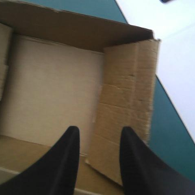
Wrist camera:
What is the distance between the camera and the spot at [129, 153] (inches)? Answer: about 3.8 inches
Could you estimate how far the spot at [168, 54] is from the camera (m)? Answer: about 0.336 metres
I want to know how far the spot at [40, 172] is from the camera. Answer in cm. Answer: about 7.3 centimetres
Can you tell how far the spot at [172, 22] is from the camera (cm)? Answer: about 34.0 centimetres
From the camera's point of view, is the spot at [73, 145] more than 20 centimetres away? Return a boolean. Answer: false
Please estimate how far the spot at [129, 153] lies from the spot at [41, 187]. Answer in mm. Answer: about 46 millimetres
